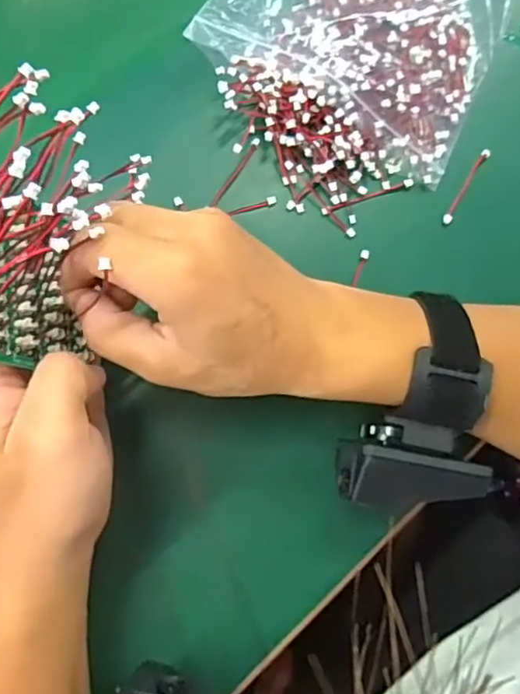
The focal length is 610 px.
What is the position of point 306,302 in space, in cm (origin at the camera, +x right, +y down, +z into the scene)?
(2.0, -2.0, 26.2)

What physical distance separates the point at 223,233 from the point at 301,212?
0.401ft

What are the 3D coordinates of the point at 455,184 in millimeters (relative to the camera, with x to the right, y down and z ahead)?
(117, -98, 357)

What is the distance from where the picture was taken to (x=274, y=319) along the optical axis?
25.0 centimetres

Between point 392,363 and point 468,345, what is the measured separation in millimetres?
36

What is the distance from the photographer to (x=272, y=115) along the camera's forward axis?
33.8 cm

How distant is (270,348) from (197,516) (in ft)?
0.380

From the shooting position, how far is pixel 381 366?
264 millimetres

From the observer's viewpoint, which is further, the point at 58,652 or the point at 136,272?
the point at 58,652

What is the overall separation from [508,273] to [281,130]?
0.163 m

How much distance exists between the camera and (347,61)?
1.109 feet

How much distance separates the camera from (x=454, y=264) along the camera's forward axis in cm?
36.3

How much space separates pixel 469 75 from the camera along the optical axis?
0.366 metres

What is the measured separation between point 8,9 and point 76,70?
144 mm

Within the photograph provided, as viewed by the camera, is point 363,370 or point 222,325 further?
point 363,370

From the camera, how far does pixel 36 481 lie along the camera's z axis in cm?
23.4

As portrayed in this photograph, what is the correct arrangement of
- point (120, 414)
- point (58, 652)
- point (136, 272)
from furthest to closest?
point (120, 414)
point (58, 652)
point (136, 272)

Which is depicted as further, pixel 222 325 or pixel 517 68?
pixel 517 68

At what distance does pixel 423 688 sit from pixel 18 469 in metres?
0.339

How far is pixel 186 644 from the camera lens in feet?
1.017

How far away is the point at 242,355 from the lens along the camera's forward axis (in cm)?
24.9

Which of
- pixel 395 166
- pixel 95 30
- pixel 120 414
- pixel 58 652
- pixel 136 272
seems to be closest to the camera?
pixel 136 272

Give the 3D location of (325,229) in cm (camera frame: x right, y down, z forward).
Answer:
(3.8, -6.9, 34.9)
